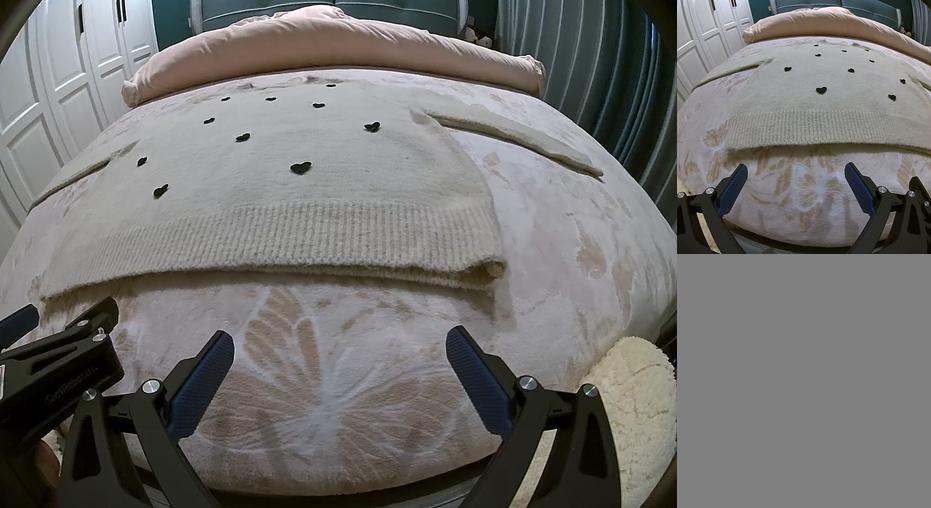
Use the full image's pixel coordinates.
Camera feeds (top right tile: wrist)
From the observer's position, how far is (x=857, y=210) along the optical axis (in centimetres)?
10.6

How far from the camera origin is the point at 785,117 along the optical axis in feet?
0.62

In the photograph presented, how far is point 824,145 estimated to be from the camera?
0.529ft

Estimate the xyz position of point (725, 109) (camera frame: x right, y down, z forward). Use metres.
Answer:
(-0.171, -0.041, 0.224)

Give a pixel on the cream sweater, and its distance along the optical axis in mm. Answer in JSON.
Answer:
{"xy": [815, 109], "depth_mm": 197}

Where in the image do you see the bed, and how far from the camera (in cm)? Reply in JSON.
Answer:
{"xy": [796, 195], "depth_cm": 12.3}

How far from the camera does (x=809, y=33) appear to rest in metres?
0.63

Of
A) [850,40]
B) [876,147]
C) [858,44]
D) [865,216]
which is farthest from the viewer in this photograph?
[850,40]

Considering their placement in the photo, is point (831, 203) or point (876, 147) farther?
point (876, 147)

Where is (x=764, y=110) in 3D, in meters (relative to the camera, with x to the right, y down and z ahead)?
(-0.068, -0.030, 0.203)

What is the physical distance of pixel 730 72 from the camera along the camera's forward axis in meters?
0.34

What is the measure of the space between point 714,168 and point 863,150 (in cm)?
22.7

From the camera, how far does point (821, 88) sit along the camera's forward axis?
227 millimetres

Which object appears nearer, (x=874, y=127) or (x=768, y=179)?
(x=768, y=179)

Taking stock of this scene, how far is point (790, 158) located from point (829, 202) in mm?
75

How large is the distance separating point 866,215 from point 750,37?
39.97 inches

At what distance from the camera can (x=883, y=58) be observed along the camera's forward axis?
0.37 m

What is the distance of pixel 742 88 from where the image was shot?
26.7 centimetres

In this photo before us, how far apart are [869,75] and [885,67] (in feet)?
0.47
